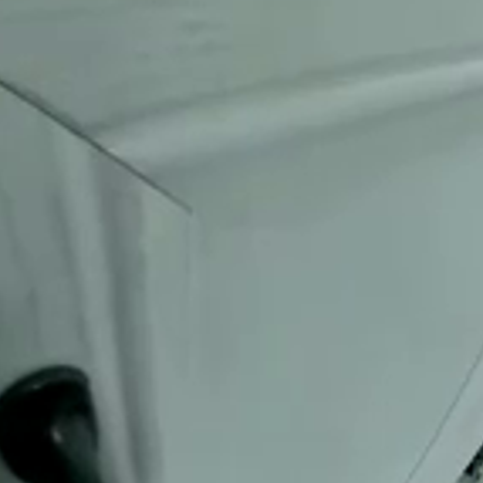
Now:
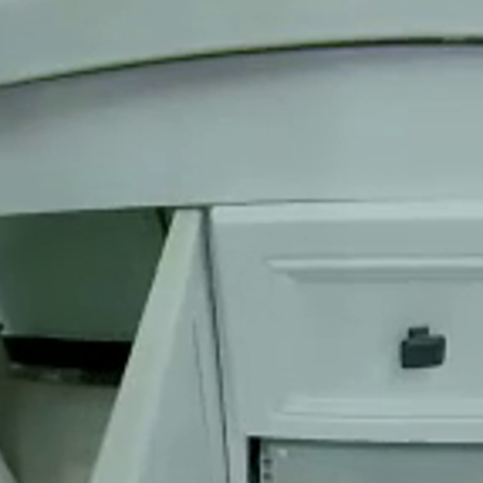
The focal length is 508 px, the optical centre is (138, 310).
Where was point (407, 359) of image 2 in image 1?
out of view
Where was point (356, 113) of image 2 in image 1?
out of view
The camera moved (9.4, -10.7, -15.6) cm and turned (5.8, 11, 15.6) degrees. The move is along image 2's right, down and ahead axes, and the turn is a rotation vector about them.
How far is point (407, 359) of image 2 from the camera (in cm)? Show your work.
In image 1: out of view, so can't triangulate
Depth by eye: about 32.9 cm
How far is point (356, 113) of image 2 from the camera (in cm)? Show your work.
In image 1: out of view, so can't triangulate
Depth by eye: about 25.8 cm
